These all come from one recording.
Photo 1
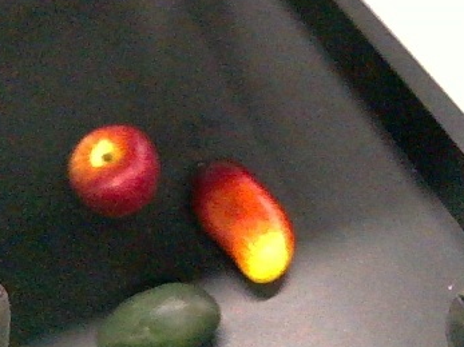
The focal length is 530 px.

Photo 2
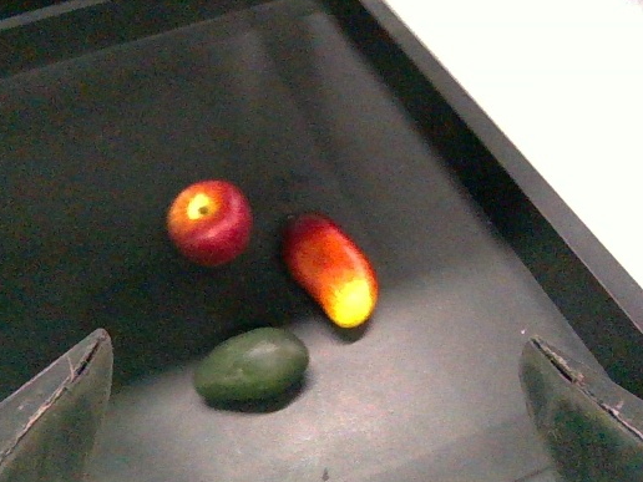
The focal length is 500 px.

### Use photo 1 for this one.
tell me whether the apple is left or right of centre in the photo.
left

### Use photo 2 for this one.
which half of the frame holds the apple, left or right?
left

